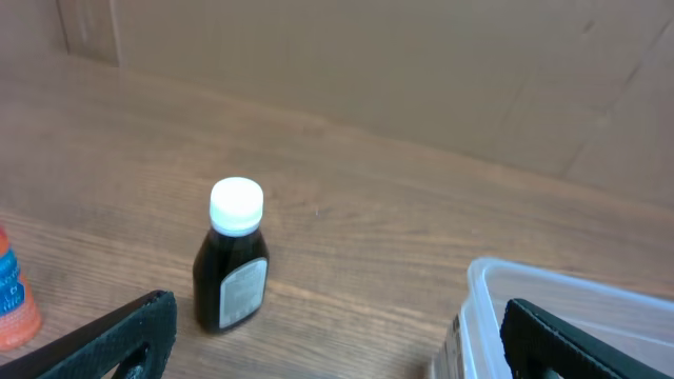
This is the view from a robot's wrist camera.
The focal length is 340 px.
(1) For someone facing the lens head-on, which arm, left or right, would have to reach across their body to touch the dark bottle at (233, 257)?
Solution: left
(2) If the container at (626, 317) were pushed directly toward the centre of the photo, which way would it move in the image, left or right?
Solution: left
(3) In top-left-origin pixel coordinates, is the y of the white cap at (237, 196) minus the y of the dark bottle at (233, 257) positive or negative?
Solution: negative
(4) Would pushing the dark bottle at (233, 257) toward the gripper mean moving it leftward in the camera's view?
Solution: no
